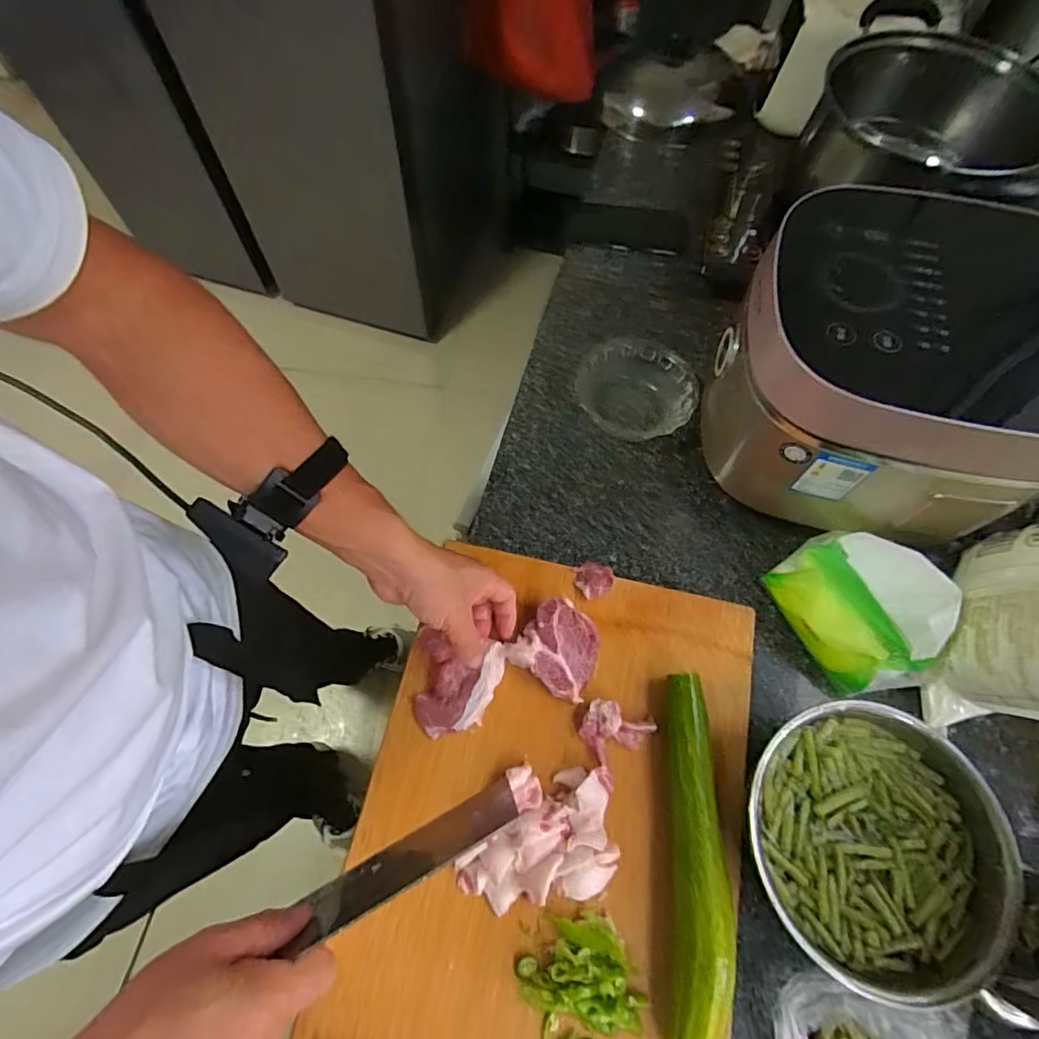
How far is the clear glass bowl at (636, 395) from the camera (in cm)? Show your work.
Endpoints: (574, 389), (699, 389)
Physical size ≈ 14.4 cm
Apparent size = 699 - 574 = 125 px
Focal length ≈ 550 px
Distance from the camera = focal length * physical size / apparent size = 550 * 14.4 / 125 = 63.4 cm
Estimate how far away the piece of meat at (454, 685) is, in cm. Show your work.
Endpoints: (435, 634), (435, 738)
Physical size ≈ 9.2 cm
Apparent size = 738 - 634 = 104 px
Distance from the camera = focal length * physical size / apparent size = 550 * 9.2 / 104 = 48.7 cm
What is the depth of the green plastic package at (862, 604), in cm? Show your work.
Endpoints: (809, 539), (917, 685)
Physical size ≈ 17.0 cm
Apparent size = sqrt((917 - 809)^2 + (685 - 539)^2) = 182 px
Distance from the camera = focal length * physical size / apparent size = 550 * 17.0 / 182 = 51.4 cm
